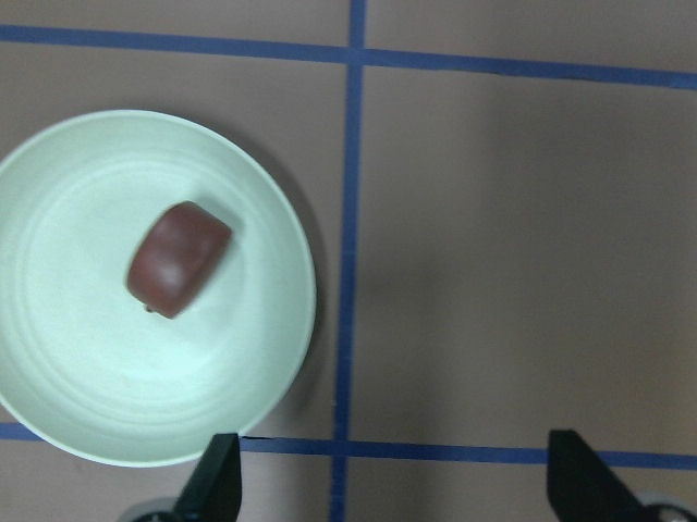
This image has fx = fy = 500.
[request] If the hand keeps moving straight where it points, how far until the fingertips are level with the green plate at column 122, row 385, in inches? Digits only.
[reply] 5.7
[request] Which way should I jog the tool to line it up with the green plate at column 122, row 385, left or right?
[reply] left
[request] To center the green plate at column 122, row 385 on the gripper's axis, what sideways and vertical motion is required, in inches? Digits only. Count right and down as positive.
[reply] (-6.0, 1.3)
